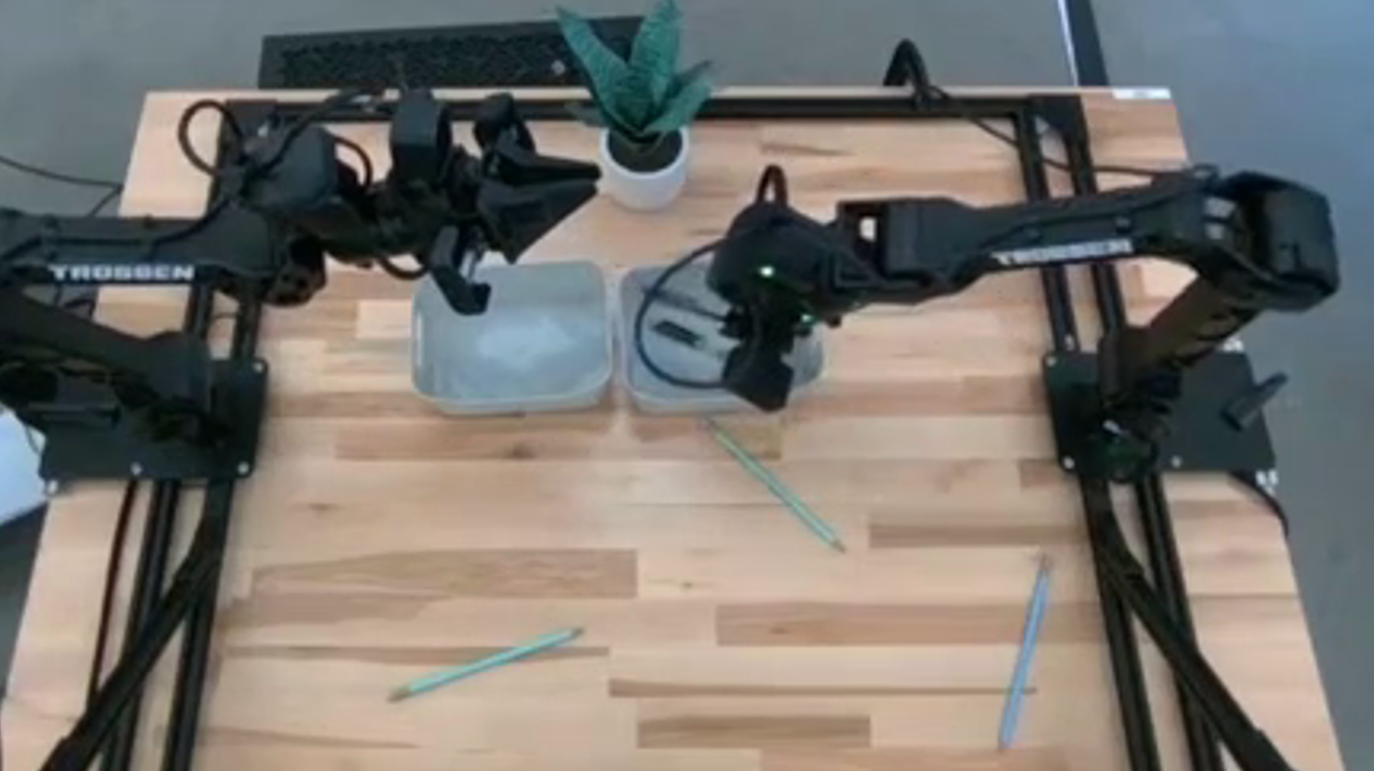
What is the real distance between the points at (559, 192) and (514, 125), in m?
0.114
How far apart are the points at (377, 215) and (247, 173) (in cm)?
9.1
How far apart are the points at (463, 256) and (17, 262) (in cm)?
29.3
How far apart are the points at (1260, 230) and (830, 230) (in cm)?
29.2
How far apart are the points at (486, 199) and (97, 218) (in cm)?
27.4
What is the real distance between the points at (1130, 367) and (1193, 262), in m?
0.233
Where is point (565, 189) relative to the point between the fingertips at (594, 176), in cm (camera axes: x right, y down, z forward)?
-1.9, 0.9, -1.0
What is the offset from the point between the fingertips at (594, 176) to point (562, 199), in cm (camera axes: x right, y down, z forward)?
-2.1, 1.6, -0.6
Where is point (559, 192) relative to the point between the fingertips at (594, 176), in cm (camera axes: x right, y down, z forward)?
-2.3, 1.1, -1.0
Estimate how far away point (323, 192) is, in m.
0.667
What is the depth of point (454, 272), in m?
0.640
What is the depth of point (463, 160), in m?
0.720
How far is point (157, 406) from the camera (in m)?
0.893
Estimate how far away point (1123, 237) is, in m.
0.683
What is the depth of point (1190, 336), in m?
0.803
